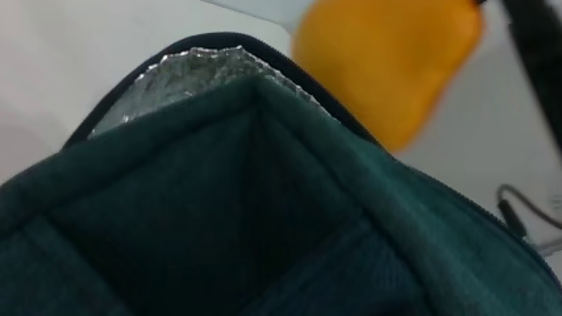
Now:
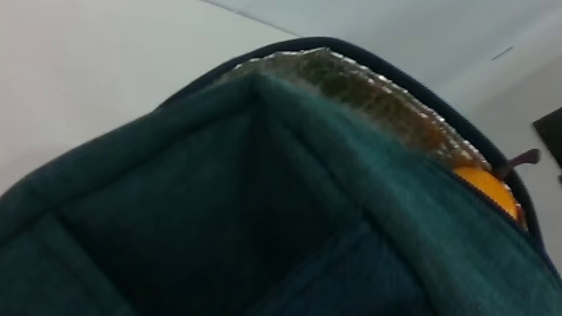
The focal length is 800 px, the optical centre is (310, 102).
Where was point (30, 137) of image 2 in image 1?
out of view
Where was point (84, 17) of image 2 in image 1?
[13, 12]
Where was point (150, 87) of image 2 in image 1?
[88, 85]
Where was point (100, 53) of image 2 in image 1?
[31, 51]
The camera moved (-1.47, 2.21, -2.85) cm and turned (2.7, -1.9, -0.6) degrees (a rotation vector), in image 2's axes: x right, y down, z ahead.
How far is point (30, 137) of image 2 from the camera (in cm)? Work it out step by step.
Match in image 1: out of view, so can't triangulate
Depth ≈ 39.7 cm
